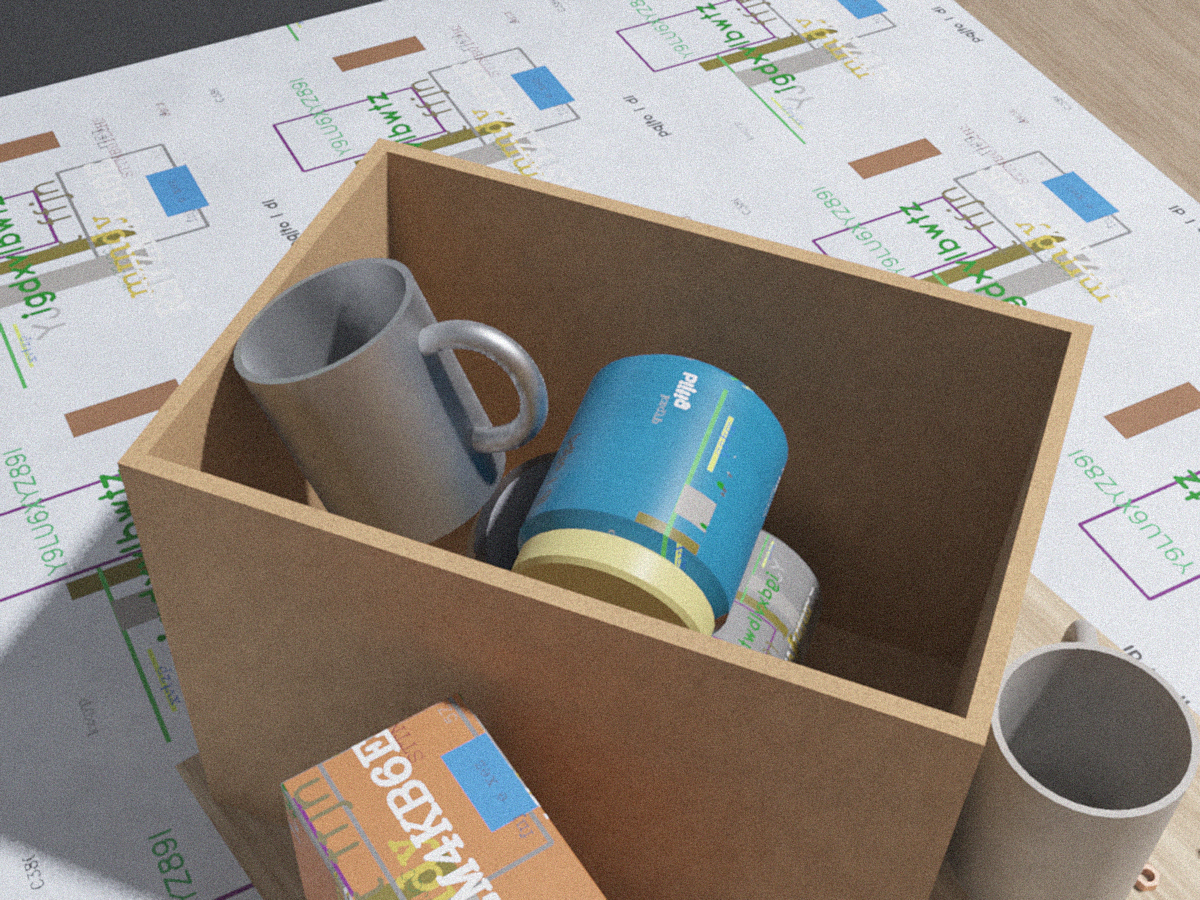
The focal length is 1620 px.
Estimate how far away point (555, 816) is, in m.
0.612
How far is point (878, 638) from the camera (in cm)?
77.8
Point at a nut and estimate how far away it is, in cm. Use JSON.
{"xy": [1153, 877], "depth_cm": 69.8}
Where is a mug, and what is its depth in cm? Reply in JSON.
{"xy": [1083, 755], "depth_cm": 71.1}
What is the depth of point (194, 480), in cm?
54.9
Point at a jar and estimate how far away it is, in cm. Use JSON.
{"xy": [657, 492], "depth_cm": 57.2}
